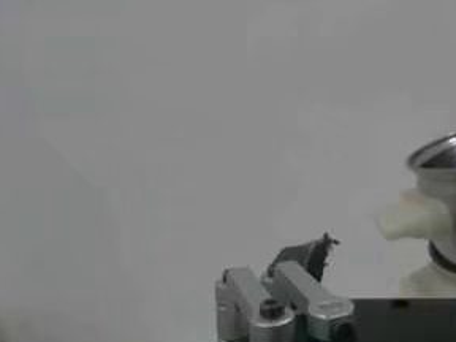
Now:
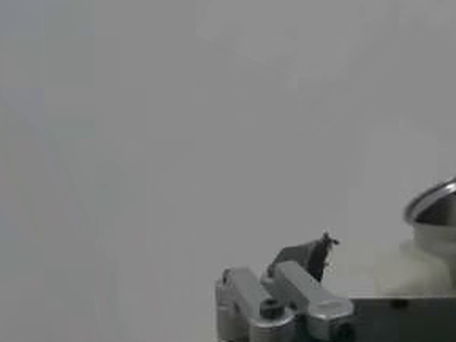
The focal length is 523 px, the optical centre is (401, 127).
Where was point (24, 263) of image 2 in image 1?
[35, 218]
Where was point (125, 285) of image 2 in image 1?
[134, 241]
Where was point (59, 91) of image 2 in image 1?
[65, 49]
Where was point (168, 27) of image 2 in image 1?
out of view
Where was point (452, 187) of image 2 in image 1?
[454, 141]
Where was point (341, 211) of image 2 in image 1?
[344, 170]
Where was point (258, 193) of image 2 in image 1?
[263, 152]
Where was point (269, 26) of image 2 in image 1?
out of view
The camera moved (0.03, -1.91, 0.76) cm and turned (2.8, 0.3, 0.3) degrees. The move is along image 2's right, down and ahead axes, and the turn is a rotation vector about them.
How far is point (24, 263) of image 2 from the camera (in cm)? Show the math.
Same point in image 1: (35, 218)
Lens distortion: too large to triangulate
Depth ≈ 65.8 cm
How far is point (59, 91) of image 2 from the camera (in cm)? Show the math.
Same point in image 1: (65, 49)
Lens distortion: small
Corrected for the turn = (65, 49) rotated by (-2.8, -0.3, -0.3) degrees = (63, 76)
Shift in y = 76 − 91 = -15 px
Pixels from centre = 76 − 127 = -51 px
Depth = (focal length × move down − pixels from centre × move ahead) / shift = (523 × (-1.91) − (-51) × 0.76) / (-15) = (-998.93 − (-38.76)) / (-15) = -960.17 / (-15) = 64.0 cm
